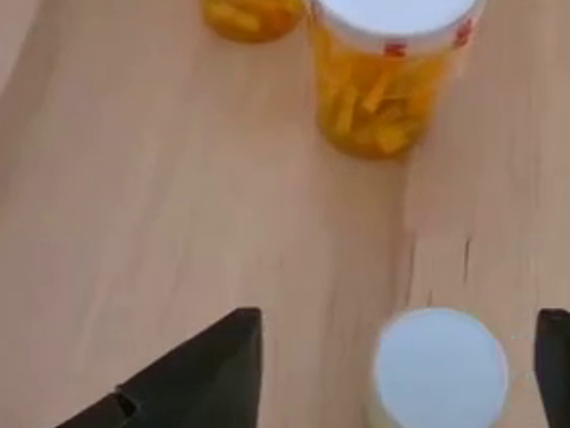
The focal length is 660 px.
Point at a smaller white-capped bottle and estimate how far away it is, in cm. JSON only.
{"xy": [441, 378], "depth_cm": 12.8}
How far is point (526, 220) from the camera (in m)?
0.210
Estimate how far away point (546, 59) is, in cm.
23.6
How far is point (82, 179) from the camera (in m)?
0.209
